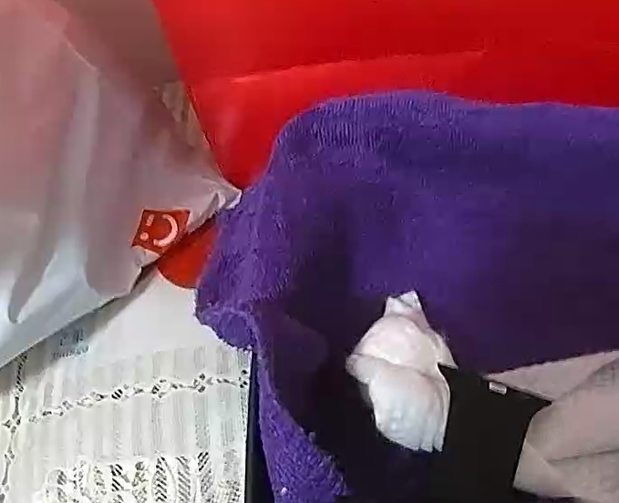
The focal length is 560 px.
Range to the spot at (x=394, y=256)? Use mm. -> 181 millimeters
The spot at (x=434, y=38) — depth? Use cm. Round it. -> 17 centimeters
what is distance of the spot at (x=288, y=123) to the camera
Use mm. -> 187 millimeters
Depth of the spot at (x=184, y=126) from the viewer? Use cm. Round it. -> 23 centimeters
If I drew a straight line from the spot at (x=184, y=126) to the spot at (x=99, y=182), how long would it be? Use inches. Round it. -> 2 inches
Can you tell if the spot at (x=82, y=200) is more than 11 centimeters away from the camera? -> Yes
